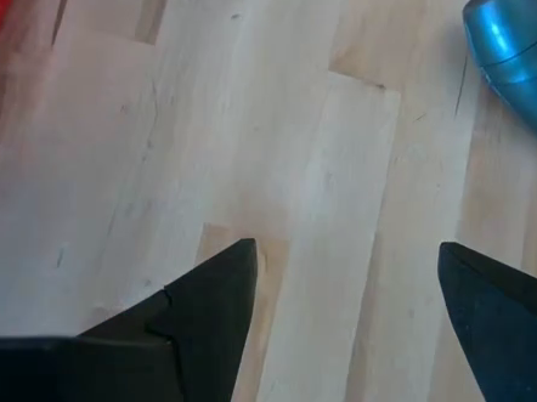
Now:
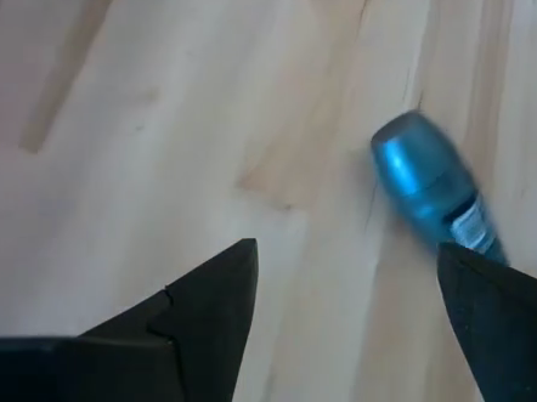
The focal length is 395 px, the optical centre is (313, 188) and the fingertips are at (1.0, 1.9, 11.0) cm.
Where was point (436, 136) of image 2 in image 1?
out of view
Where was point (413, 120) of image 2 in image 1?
out of view
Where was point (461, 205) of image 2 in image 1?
out of view
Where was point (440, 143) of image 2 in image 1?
out of view
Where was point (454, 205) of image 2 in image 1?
out of view
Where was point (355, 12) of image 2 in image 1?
out of view
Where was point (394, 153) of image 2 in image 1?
[489, 18]
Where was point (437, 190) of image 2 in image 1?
[536, 52]
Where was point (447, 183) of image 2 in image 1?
out of view
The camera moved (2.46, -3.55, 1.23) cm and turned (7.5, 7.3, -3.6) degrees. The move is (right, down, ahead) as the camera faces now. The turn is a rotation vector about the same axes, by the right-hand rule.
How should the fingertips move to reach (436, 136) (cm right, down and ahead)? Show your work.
Same point in image 1: out of view, so can't triangulate
Estimated depth ≈ 20.3 cm
Right of the camera = (x − centre x) × depth / focal length = (436 − 313) × 20.3 / 395 = 6.3 cm
Down from the camera = (y − centre y) × depth / focal length = (136 − 188) × 20.3 / 395 = -2.7 cm
From the fingertips = (right, down, depth) − fingertips = (6.3, -2.7, 20.3) − (1.0, 1.9, 11.0) = (5.3, -4.6, 9.3) cm
Is that point where the fingertips would close? no
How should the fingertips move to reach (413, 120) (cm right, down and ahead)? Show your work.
Same point in image 1: out of view, so can't triangulate
Estimated depth ≈ 20.2 cm
Right of the camera = (x − centre x) × depth / focal length = (413 − 313) × 20.2 / 395 = 5.1 cm
Down from the camera = (y − centre y) × depth / focal length = (120 − 188) × 20.2 / 395 = -3.5 cm
From the fingertips = (right, down, depth) − fingertips = (5.1, -3.5, 20.2) − (1.0, 1.9, 11.0) = (4.1, -5.4, 9.2) cm
Is that point where the fingertips would close? no
